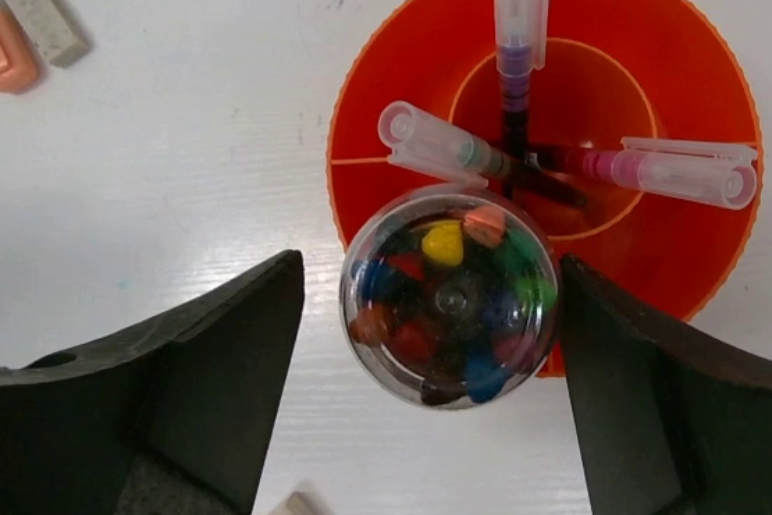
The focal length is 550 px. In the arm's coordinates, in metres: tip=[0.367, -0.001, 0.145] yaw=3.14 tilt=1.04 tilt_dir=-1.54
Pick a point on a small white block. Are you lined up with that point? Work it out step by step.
Small white block: pixel (56, 38)
Where the gripper would land if lowered straight down: (426, 265)
Offset right in the picture ≈ -0.213 m
Offset up in the picture ≈ 0.126 m
Picture right, in the arm's axes = (cos(yaw), sin(yaw)) = (cos(3.14), sin(3.14)) = (-1.000, 0.002)
Picture up, in the arm's axes = (-sin(yaw), cos(yaw)) = (-0.002, -1.000)
Move = offset right × picture right + offset up × picture up = -0.213 × (-1.000, 0.002) + 0.126 × (-0.002, -1.000) = (0.213, -0.126) m
New position = tip + move = (0.367, -0.001) + (0.213, -0.126) = (0.580, -0.127) m
Length of the move = √(0.213² + (-0.126)²) = 0.247 m
Lined up (within 0.02 m)? 0.247 ≥ 0.02, so no
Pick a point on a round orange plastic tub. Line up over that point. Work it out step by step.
Round orange plastic tub: pixel (655, 66)
Where the gripper would land if lowered straight down: (426, 265)
Offset right in the picture ≈ 0.088 m
Offset up in the picture ≈ 0.085 m
Picture right, in the arm's axes = (cos(yaw), sin(yaw)) = (cos(3.14), sin(3.14)) = (-1.000, 0.002)
Picture up, in the arm's axes = (-sin(yaw), cos(yaw)) = (-0.002, -1.000)
Move = offset right × picture right + offset up × picture up = 0.088 × (-1.000, 0.002) + 0.085 × (-0.002, -1.000) = (-0.088, -0.085) m
New position = tip + move = (0.367, -0.001) + (-0.088, -0.085) = (0.279, -0.086) m
Length of the move = √((-0.088)² + (-0.085)²) = 0.122 m
Lined up to begin with (within 0.02 m)? 0.122 ≥ 0.02, so no
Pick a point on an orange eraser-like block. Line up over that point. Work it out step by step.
Orange eraser-like block: pixel (13, 67)
Where the gripper would land if lowered straight down: (426, 265)
Offset right in the picture ≈ -0.232 m
Offset up in the picture ≈ 0.108 m
Picture right, in the arm's axes = (cos(yaw), sin(yaw)) = (cos(3.14), sin(3.14)) = (-1.000, 0.002)
Picture up, in the arm's axes = (-sin(yaw), cos(yaw)) = (-0.002, -1.000)
Move = offset right × picture right + offset up × picture up = -0.232 × (-1.000, 0.002) + 0.108 × (-0.002, -1.000) = (0.232, -0.108) m
New position = tip + move = (0.367, -0.001) + (0.232, -0.108) = (0.599, -0.109) m
Length of the move = √(0.232² + (-0.108)²) = 0.256 m
Lined up to begin with (within 0.02 m)? 0.256 ≥ 0.02, so no
